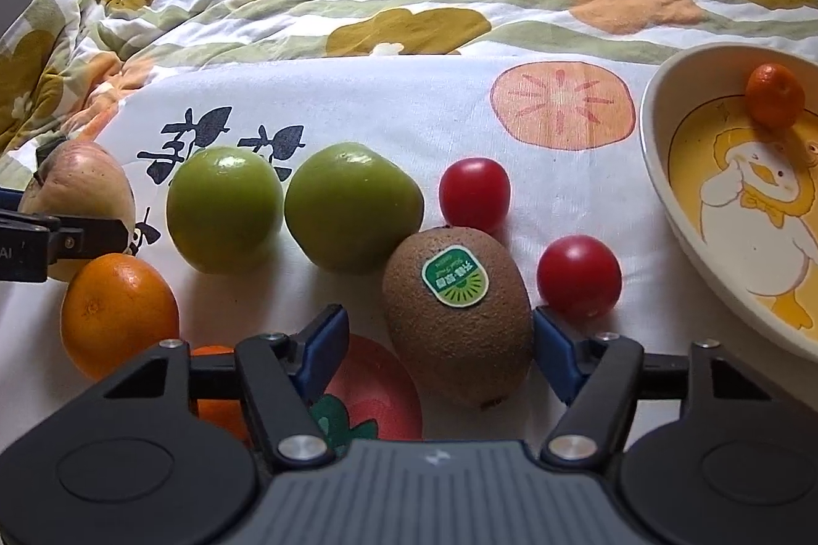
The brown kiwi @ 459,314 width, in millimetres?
47 mm

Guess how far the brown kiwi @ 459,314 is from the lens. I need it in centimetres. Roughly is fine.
14 cm

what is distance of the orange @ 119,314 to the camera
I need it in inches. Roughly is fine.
5 in

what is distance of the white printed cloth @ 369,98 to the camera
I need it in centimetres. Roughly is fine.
27 cm

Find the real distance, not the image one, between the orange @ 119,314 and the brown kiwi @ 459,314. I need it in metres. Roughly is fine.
0.13 m

